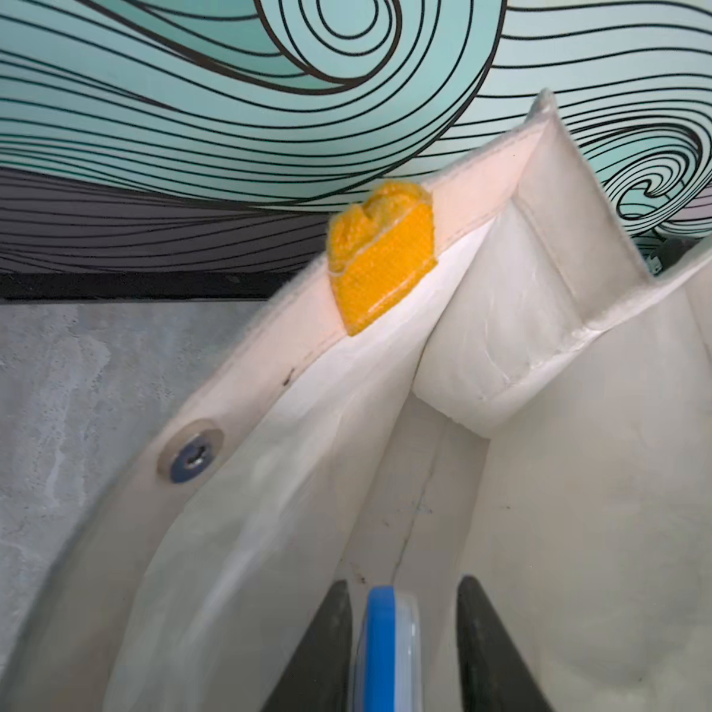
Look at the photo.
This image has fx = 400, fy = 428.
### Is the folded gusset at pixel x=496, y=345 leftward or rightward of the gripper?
Right

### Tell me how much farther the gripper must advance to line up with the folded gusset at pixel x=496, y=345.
111 mm

